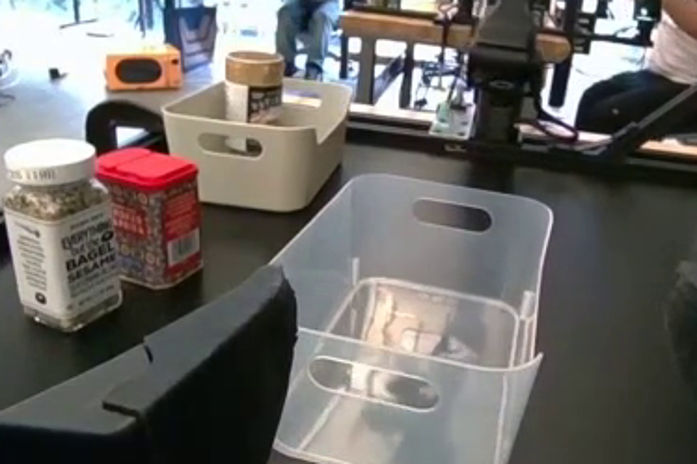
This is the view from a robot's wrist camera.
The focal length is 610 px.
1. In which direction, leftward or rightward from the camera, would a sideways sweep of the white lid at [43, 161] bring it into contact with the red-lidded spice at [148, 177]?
Rightward
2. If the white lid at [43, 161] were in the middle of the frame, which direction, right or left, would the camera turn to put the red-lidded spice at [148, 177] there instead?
Right
